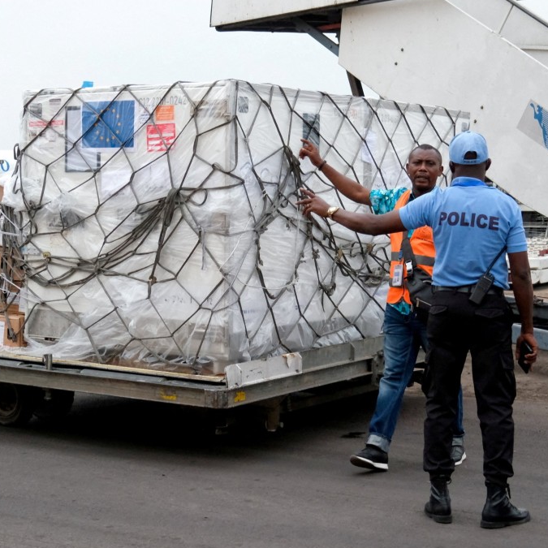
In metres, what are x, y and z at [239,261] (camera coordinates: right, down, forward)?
(-0.22, -0.08, 6.13)

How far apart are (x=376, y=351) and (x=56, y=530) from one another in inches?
120

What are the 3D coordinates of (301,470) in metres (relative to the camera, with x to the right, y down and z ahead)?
(0.17, 1.23, 6.07)

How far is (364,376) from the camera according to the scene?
7467 millimetres

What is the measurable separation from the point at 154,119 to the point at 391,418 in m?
2.46

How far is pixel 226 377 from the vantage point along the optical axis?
232 inches

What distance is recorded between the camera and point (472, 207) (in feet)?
16.0

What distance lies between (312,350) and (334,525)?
181cm

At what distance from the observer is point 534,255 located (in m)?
11.7

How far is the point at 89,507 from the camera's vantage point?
5.34 metres

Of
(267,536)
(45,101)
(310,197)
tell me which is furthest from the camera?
(45,101)

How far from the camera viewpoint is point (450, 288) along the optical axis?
194 inches

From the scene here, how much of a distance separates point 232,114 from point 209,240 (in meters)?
0.81

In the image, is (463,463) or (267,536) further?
(463,463)

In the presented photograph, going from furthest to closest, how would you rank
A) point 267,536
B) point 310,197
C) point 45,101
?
point 45,101, point 310,197, point 267,536

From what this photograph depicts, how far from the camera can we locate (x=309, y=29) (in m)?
12.5

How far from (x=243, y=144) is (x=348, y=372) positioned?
1.91m

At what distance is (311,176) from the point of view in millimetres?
6644

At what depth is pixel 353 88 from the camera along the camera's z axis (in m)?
12.4

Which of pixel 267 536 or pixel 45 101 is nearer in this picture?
pixel 267 536

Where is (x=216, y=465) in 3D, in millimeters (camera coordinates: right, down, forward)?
(-370, 1231, 6213)

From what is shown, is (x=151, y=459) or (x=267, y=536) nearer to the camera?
(x=267, y=536)

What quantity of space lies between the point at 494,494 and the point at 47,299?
359cm
